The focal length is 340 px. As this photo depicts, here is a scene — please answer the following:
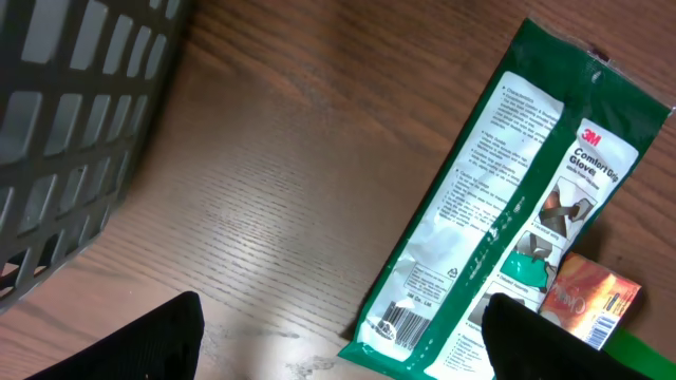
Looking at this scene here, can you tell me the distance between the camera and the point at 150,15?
168mm

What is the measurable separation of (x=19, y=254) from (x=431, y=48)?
26.5 centimetres

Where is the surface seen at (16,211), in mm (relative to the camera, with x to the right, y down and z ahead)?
(-124, 8, 130)

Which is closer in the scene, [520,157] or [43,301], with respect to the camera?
[520,157]

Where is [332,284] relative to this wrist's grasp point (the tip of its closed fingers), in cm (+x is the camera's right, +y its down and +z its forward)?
(-0.6, 4.4, 18.9)

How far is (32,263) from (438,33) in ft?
0.902

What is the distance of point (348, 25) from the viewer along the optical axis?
0.800 feet

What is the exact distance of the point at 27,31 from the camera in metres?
0.102

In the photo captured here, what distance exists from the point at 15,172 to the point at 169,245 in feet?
0.529

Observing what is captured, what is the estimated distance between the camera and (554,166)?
10.03 inches

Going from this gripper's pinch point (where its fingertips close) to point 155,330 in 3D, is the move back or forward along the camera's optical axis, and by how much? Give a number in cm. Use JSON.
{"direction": "back", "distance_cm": 2.0}

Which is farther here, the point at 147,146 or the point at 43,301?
the point at 43,301

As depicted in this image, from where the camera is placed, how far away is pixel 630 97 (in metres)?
0.258

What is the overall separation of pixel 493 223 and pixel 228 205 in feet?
0.674

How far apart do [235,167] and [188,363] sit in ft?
0.611

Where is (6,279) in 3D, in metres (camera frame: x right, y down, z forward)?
(-0.142, 0.038, 0.145)

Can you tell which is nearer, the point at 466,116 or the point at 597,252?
the point at 466,116

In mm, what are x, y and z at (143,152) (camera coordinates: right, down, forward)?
(-148, -29, 256)

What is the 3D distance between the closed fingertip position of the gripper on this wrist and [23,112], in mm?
121

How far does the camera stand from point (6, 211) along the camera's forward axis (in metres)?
0.125

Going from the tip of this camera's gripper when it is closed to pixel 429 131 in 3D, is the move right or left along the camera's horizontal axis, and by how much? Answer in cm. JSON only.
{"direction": "right", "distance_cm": 6.9}

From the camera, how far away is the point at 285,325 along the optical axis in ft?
0.951

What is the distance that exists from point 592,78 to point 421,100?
12.8 cm

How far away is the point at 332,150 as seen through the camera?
0.261 meters

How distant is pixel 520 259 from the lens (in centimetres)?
26.7
